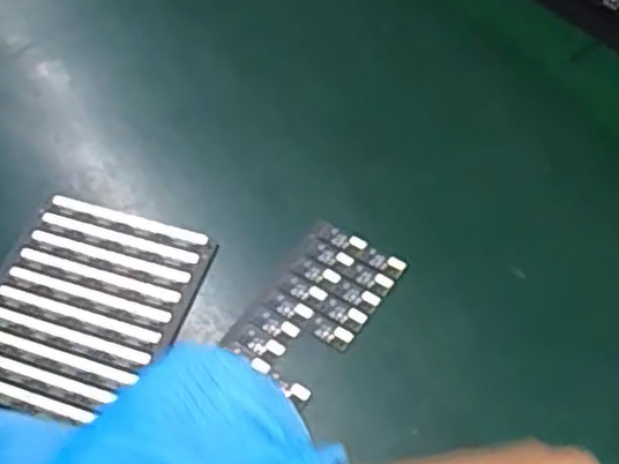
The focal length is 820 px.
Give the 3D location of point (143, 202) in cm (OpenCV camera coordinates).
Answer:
(-7.8, -1.4, 38.5)

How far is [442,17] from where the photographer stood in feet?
1.489

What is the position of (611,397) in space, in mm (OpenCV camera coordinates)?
(118, 65, 326)

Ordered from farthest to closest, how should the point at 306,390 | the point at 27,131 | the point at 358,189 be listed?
1. the point at 27,131
2. the point at 358,189
3. the point at 306,390

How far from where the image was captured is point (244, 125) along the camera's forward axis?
398mm

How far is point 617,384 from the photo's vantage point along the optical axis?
0.327 meters

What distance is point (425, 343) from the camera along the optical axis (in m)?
0.339

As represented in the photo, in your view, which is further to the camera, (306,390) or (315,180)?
(315,180)

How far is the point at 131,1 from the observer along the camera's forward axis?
1.544 ft

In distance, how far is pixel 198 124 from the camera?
1.323 feet

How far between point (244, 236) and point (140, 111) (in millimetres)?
95

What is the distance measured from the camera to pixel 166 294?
354mm

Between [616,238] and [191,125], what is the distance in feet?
0.666

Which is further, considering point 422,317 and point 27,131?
point 27,131

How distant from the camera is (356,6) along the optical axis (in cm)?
45.0

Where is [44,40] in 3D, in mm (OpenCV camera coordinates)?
(-150, -108, 461)

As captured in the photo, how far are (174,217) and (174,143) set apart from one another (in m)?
0.043

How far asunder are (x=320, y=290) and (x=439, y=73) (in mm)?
142

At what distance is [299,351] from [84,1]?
26.1 centimetres

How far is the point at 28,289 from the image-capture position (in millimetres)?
360

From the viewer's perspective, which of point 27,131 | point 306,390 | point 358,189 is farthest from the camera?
point 27,131

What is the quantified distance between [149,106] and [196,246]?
0.294 feet
